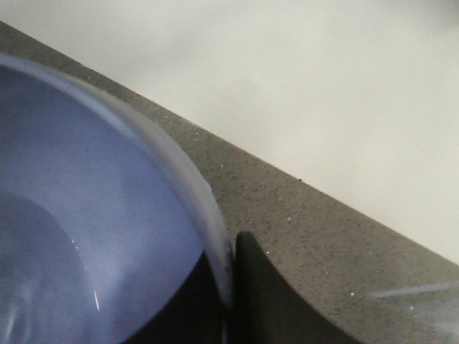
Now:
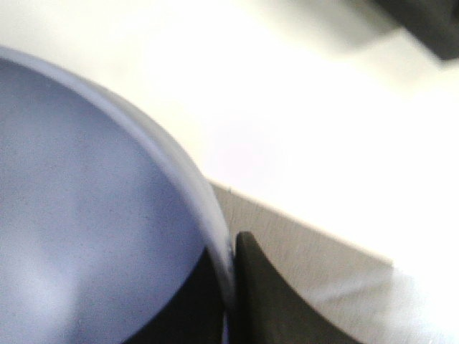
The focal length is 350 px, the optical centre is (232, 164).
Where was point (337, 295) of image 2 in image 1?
[416, 298]
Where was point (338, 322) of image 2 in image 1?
[415, 327]
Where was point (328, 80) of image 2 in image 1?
[430, 56]
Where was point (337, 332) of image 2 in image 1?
on the gripper
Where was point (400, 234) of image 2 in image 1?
out of view
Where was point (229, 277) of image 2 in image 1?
on the gripper
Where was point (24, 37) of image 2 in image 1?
[96, 13]
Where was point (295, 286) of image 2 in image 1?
[368, 284]
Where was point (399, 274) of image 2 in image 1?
out of view
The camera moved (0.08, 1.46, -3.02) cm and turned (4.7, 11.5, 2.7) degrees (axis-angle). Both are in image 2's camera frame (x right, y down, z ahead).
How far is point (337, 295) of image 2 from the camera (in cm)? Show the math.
Same point in image 1: (416, 298)
Lens distortion: small
Corrected for the turn = (416, 298) rotated by (-4.7, -11.5, -2.7) degrees = (345, 313)
Disparity in y = 313 - 295 = 18 px
Pixels from centre = 313 - 164 = 149 px
Depth = (focal length * move down - pixels from centre * move ahead) / disparity = (350 * 1.46 - 149 * (-3.02)) / 18 = (511 - (-449.98)) / 18 = 960.98 / 18 = 53.4 cm
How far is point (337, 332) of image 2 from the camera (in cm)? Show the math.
Same point in image 1: it moves with the camera, so can't triangulate
Depth: about 6.3 cm
